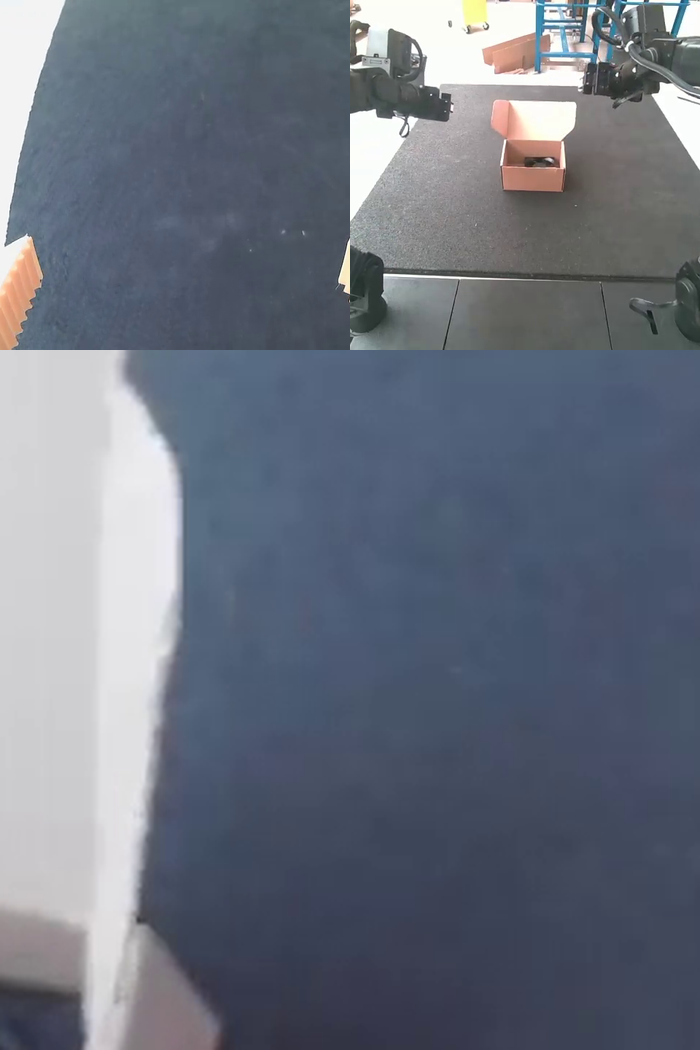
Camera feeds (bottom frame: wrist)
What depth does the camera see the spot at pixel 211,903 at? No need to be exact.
about 41 centimetres
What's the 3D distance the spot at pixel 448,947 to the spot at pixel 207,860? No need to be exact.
about 7 centimetres
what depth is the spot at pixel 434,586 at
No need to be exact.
about 44 centimetres
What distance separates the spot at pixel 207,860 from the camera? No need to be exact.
about 41 centimetres
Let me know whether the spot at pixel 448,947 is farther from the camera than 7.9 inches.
yes
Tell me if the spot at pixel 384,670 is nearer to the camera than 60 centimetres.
yes
